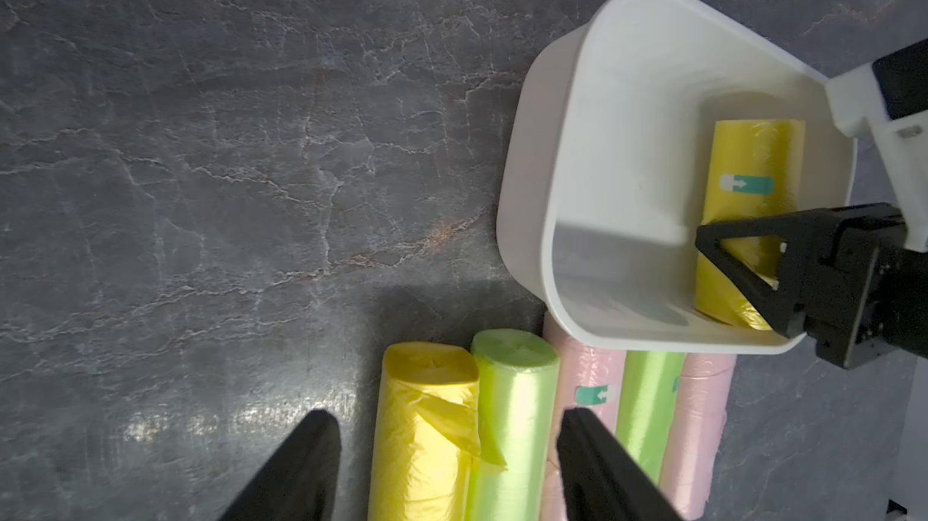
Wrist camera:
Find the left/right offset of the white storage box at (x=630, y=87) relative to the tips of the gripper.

Taken left-right from the claw, the white storage box is located 12.2 cm right.

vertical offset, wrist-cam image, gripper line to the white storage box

Relative to where the jaws point in the wrist view, the white storage box is 3.3 cm up.

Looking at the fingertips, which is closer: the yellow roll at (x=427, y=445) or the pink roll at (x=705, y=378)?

The hand is nearer to either the yellow roll at (x=427, y=445) or the pink roll at (x=705, y=378), and that one is the yellow roll.

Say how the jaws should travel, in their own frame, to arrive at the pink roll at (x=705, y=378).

The TCP reaches the pink roll at (x=705, y=378) after a tool-frame translation of 17.9 cm right, 13.4 cm down and 13.1 cm forward.

